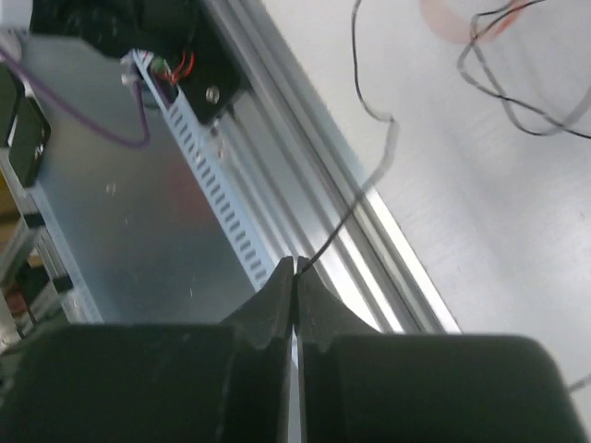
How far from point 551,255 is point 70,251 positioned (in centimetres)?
62.9

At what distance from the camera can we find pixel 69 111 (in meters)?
0.504

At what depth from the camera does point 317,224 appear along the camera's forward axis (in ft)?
1.058

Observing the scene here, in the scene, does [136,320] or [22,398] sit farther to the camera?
[136,320]

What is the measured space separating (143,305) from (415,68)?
1.437 ft

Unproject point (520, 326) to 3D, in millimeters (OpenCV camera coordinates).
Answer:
(159, 71, 253)

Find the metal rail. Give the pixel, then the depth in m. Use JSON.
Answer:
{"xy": [305, 138], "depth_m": 0.313}

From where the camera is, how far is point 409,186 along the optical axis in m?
0.274

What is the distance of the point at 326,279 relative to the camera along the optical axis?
0.329 meters

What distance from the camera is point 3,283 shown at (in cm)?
72.5

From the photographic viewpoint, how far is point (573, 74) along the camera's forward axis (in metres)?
0.211

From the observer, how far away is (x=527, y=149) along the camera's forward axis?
23.0 centimetres

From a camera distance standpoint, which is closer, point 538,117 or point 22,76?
point 538,117

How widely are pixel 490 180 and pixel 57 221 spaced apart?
617 millimetres

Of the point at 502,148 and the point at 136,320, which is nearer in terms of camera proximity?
the point at 502,148

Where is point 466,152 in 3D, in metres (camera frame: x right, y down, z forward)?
(0.118, -0.051, 0.249)

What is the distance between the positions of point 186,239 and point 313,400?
39.0cm

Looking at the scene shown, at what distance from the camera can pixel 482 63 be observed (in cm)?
23.3

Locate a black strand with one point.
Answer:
(327, 245)
